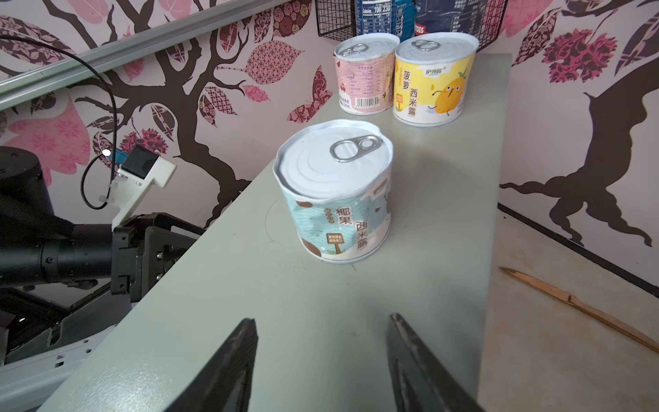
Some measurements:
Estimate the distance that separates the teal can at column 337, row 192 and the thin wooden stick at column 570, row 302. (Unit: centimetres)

55.8 centimetres

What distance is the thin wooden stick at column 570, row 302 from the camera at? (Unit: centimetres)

41.4 centimetres

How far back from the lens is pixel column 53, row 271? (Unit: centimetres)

22.9 centimetres

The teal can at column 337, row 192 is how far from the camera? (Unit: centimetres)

12.3 centimetres

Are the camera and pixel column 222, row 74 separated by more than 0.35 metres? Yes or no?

yes

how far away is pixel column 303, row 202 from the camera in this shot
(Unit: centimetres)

12.8 centimetres

